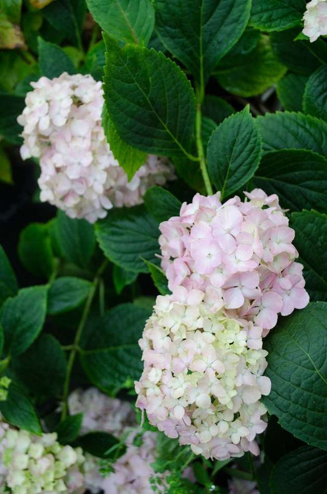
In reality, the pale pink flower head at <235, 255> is 5.2 inches wide.
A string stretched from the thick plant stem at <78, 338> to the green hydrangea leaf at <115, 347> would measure 3.2 inches.
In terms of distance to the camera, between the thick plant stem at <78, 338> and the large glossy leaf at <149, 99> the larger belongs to the thick plant stem.
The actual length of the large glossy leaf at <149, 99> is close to 5.0 inches.
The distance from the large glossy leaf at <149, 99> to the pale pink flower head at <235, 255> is 6.8 inches.
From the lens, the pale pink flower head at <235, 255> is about 30.9 inches away.
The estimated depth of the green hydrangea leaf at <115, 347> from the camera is 42.2 inches.
